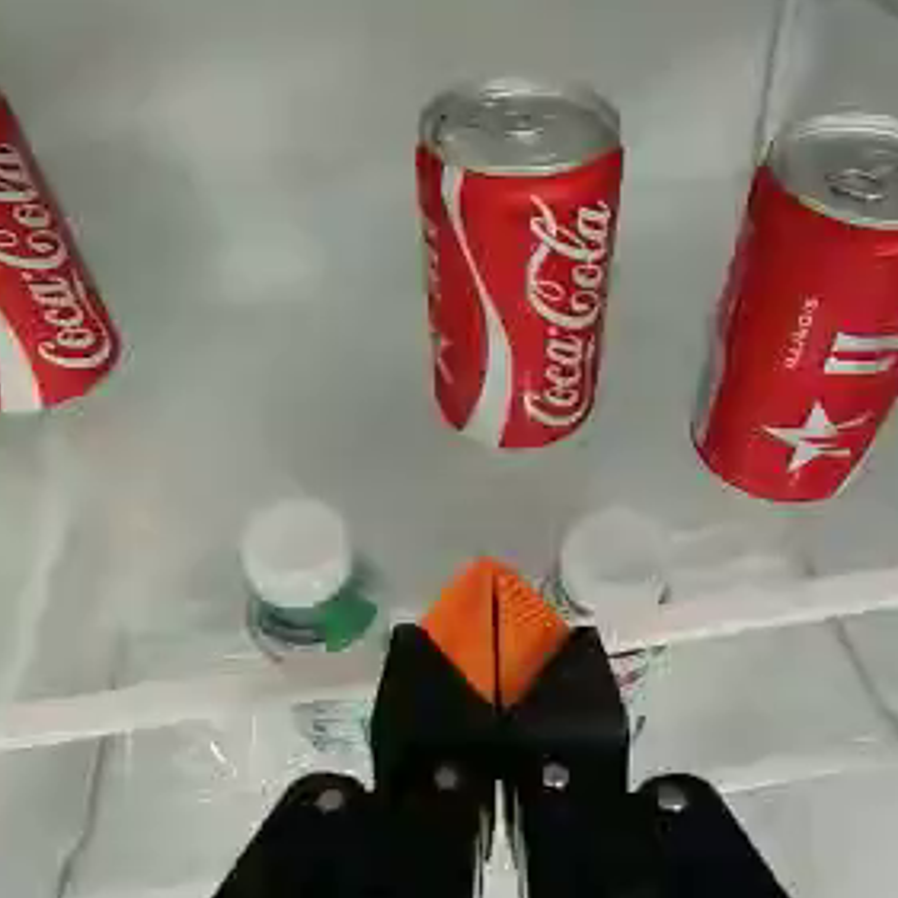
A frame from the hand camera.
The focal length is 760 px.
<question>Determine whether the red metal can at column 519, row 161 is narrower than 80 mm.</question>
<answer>Yep.</answer>
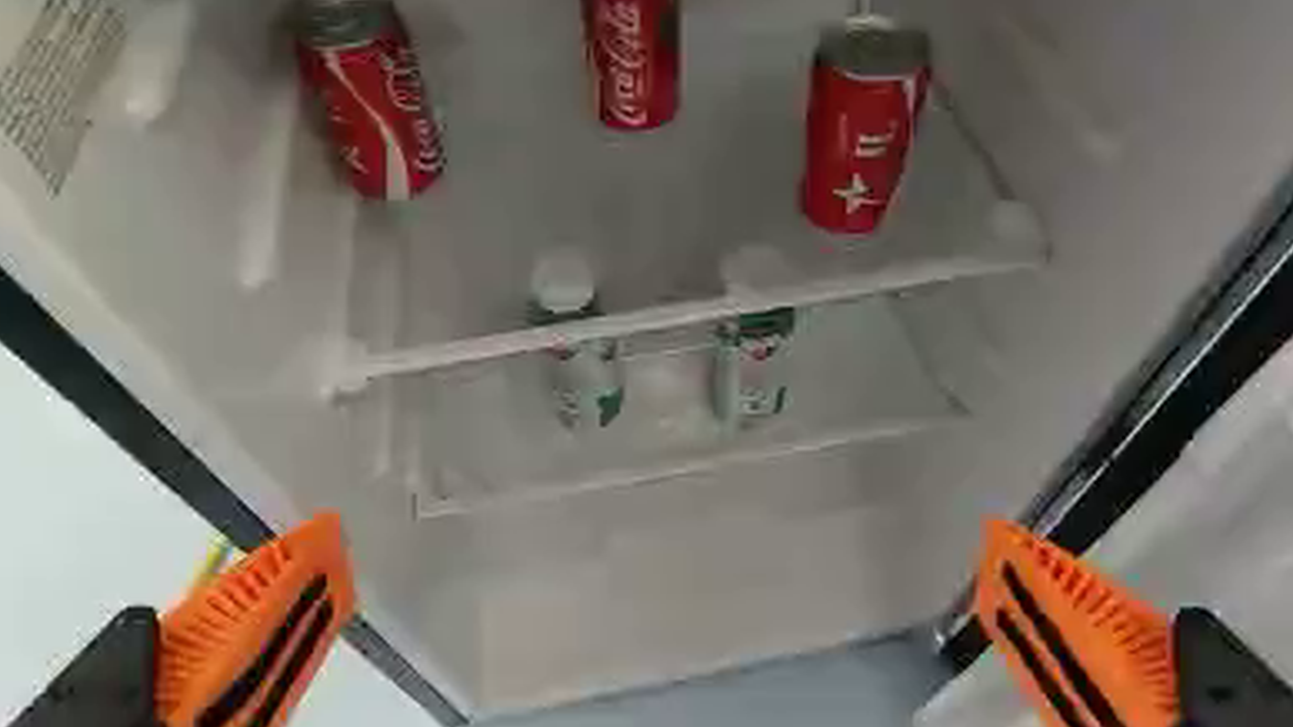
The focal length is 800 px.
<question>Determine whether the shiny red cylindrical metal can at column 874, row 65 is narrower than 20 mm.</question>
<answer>Nope.</answer>
